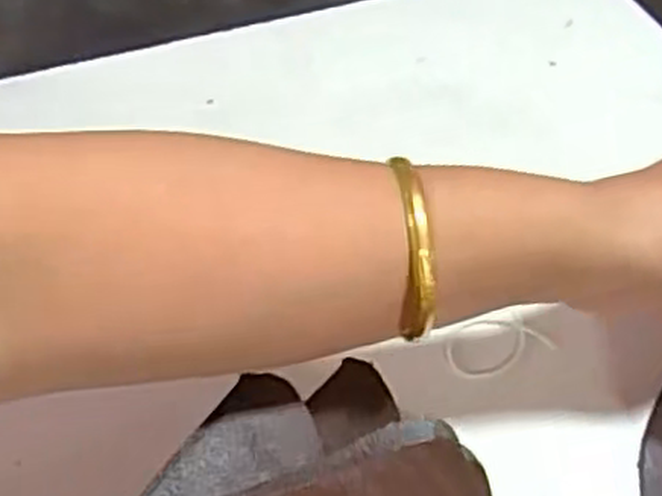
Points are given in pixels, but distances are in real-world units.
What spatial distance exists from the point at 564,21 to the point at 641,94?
0.078 metres

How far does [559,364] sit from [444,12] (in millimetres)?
273

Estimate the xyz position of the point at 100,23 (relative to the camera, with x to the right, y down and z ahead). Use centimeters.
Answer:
(-14.5, -14.3, 58.9)

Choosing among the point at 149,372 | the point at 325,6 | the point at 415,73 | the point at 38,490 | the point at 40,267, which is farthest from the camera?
the point at 325,6

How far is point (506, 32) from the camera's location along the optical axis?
0.559m

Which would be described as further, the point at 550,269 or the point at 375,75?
the point at 375,75

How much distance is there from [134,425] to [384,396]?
12.1 cm

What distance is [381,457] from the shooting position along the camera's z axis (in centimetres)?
32.3

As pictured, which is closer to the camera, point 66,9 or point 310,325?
point 310,325

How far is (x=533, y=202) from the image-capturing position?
0.314 meters

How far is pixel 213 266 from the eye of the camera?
0.275 meters

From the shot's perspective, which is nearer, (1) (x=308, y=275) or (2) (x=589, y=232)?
(1) (x=308, y=275)

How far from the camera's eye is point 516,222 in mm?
310

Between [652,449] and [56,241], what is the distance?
25.1 cm

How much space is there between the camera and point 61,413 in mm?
396

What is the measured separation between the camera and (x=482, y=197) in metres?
0.309

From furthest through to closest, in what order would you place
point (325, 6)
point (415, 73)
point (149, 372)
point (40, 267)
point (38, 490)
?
point (325, 6) > point (415, 73) > point (38, 490) > point (149, 372) > point (40, 267)

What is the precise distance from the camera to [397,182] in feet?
0.992

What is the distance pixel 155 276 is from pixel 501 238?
4.54 inches

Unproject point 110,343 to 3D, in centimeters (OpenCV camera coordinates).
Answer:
(-6.4, 2.8, 27.3)

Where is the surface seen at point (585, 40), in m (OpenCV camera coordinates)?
(0.157, -0.129, 0.563)

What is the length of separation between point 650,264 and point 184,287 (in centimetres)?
15.8

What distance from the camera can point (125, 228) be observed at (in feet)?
0.873
